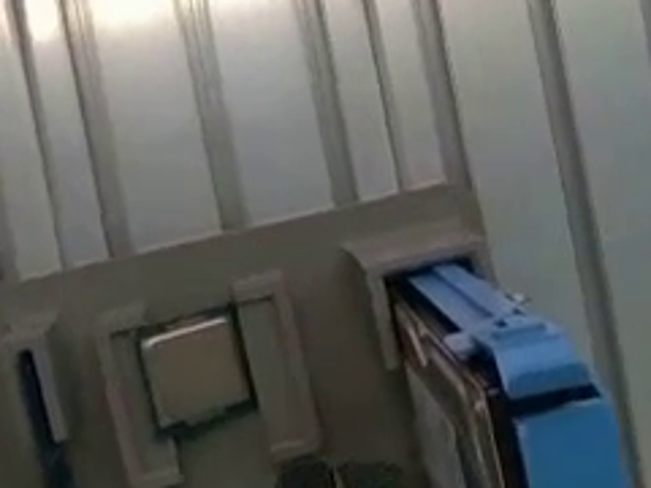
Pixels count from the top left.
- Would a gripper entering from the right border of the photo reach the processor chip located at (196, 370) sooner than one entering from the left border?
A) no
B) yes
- A
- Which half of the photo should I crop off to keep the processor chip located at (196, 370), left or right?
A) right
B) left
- A
